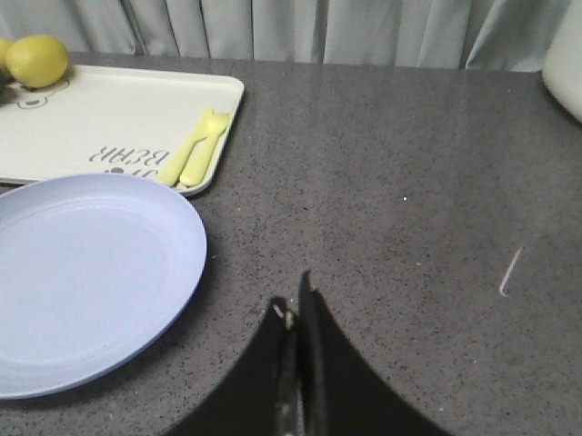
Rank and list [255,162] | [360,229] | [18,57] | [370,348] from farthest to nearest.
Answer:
[18,57]
[255,162]
[360,229]
[370,348]

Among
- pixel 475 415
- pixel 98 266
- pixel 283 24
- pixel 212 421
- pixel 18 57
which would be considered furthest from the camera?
pixel 283 24

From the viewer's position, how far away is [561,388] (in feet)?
1.048

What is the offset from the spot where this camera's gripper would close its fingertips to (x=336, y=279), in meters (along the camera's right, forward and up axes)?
(0.038, 0.272, -0.030)

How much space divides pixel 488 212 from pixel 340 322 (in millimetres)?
211

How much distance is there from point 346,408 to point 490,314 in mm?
341

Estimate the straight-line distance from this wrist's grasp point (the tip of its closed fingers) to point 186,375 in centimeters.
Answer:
23.4

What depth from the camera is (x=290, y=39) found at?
0.712 metres

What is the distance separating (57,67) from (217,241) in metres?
0.383

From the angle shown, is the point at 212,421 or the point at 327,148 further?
the point at 327,148

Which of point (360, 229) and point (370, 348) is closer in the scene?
point (370, 348)

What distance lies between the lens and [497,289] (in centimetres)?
38.5

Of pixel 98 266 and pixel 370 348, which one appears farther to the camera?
pixel 98 266

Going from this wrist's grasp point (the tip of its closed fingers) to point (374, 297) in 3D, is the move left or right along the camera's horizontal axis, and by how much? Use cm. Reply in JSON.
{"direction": "right", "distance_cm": 6.9}

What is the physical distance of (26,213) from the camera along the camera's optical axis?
419mm

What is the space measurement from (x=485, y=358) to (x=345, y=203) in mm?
194

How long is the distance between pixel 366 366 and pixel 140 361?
28.8 centimetres

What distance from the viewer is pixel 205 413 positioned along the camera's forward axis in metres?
0.067

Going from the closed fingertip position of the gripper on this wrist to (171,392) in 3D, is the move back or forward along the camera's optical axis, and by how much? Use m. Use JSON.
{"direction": "forward", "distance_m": 0.194}

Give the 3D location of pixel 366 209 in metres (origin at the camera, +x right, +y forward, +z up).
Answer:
(0.081, 0.458, -0.002)

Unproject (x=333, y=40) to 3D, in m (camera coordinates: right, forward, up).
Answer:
(0.069, 0.693, 0.257)

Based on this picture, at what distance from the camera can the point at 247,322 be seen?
35.3cm

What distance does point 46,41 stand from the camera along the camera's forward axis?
1.979ft

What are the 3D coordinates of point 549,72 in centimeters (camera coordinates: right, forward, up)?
(35.4, 61.1, 18.3)

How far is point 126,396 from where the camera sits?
1.012 feet

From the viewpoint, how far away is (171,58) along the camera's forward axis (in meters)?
0.722

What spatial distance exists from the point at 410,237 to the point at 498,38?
43.4cm
